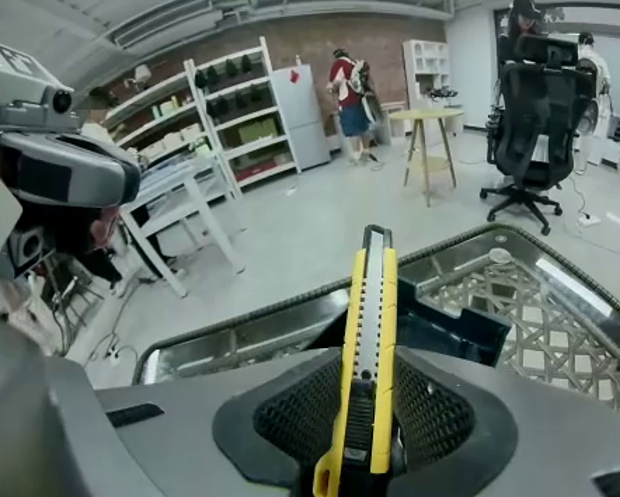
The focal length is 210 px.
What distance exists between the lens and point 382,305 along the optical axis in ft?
0.350

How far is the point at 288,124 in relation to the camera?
282.6cm

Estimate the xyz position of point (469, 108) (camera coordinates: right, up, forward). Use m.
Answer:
(3.100, 2.956, 3.059)

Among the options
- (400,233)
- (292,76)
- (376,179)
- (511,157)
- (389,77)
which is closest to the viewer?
(511,157)

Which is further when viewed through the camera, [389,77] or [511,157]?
[389,77]

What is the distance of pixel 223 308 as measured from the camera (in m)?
1.326

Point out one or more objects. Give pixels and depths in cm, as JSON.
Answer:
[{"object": "open dark blue box", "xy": [455, 327], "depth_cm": 15.3}, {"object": "yellow-and-black plastic utility knife", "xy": [366, 310], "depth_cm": 10.7}]

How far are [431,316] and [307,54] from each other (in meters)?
4.050

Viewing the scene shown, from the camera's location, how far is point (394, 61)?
291.2 cm

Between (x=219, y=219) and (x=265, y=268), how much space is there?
1.404 m

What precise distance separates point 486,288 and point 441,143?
3.575 m

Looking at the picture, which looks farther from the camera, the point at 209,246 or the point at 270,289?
the point at 209,246

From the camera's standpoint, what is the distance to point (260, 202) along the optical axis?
2615 millimetres

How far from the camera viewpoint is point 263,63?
2439 millimetres

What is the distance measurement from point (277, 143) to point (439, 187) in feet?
8.218

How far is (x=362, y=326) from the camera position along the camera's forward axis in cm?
10.4

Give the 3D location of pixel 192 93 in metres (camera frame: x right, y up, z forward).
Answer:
(-1.613, 1.940, 2.337)

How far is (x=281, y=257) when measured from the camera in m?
1.563
